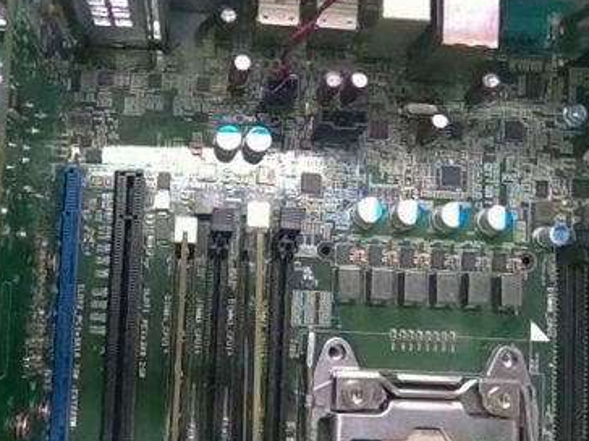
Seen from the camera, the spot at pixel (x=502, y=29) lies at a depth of 22.1 centimeters.
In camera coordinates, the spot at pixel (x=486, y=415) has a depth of 20.5 centimeters.
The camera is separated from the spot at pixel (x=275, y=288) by 20.0 centimeters.
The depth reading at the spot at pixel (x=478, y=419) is 20.2 centimeters.
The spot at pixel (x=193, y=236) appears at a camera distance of 18.3 centimeters.
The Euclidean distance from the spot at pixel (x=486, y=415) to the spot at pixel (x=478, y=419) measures 0.4 centimeters.
